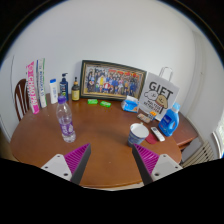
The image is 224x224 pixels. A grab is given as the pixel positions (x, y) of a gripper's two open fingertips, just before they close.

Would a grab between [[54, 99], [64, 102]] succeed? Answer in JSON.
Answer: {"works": false, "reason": "finger_hits_object"}

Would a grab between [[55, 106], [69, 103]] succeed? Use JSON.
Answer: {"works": true}

